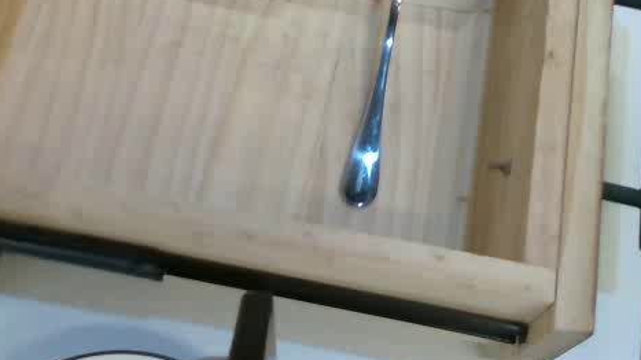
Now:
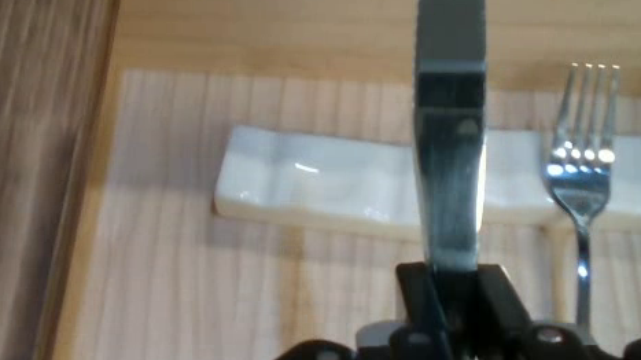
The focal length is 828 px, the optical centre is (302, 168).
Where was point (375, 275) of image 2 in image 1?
[247, 18]
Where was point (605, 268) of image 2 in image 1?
[418, 30]
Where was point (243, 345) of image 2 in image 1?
[140, 51]
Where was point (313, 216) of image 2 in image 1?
out of view
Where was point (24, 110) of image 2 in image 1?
out of view
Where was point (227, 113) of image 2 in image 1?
out of view
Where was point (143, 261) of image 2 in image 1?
out of view
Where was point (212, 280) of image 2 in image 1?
[123, 7]
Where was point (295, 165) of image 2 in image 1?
out of view
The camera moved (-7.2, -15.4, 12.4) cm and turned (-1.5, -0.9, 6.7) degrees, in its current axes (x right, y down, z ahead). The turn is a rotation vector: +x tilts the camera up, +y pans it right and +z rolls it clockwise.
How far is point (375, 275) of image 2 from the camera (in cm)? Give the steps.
In image 1: (247, 18)
Lens distortion: small
Without the rotation = (247, 18) rotated by (1.5, 0.9, -6.7) degrees = (241, 2)
Parallax in y = 2 - 275 = -273 px
Pixels from centre = 2 - 168 = -166 px
Depth = (focal length * move down - pixels from centre * move ahead) / parallax = (828 * (-15.4) - (-166) * 12.4) / (-273) = (-12751.2 - (-2058.4)) / (-273) = -10692.8 / (-273) = 39.2 cm
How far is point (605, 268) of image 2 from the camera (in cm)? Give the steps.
In image 1: (418, 30)
Lens distortion: small
Without the rotation = (418, 30) rotated by (1.5, 0.9, -6.7) degrees = (414, -6)
Parallax in y = -6 - 268 = -274 px
Pixels from centre = -6 - 168 = -174 px
Depth = (focal length * move down - pixels from centre * move ahead) / parallax = (828 * (-15.4) - (-174) * 12.4) / (-274) = (-12751.2 - (-2157.6)) / (-274) = -10593.6 / (-274) = 38.7 cm
